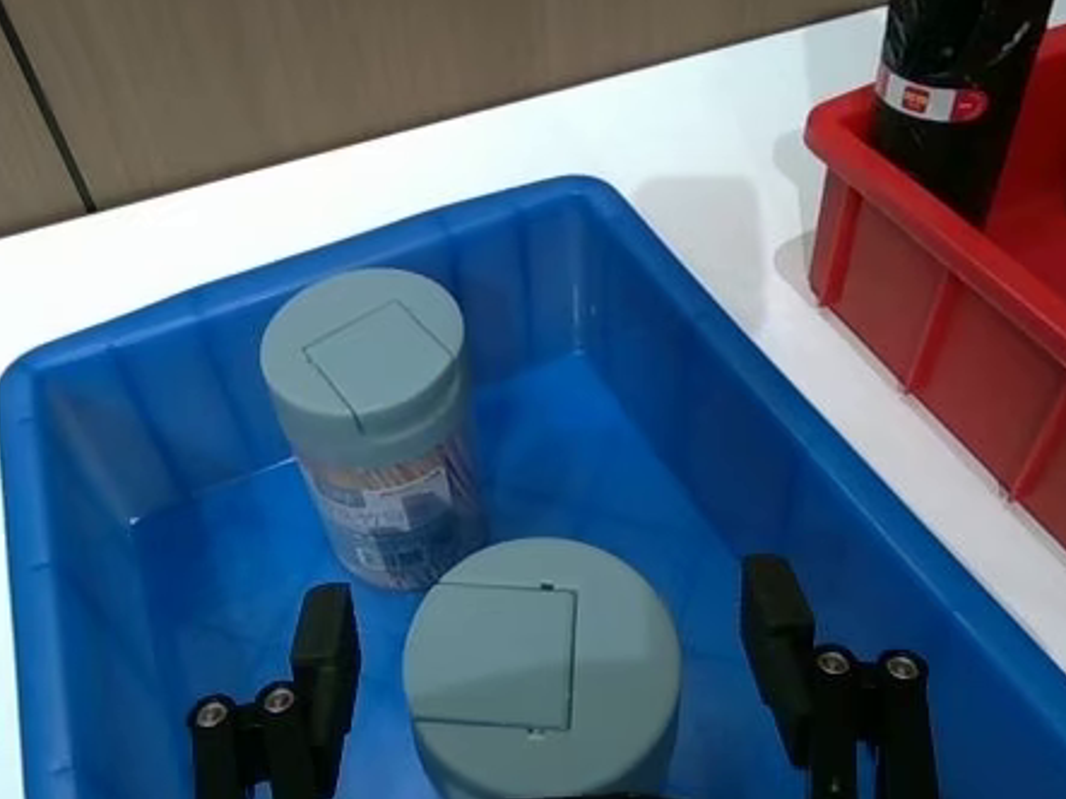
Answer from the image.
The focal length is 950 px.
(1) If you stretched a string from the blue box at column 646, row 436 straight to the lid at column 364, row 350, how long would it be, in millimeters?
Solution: around 114 mm
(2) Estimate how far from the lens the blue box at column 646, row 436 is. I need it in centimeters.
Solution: around 30.0 cm
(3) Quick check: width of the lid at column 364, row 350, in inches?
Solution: around 1.8 in
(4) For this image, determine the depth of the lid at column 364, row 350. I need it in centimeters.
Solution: around 22.2 cm
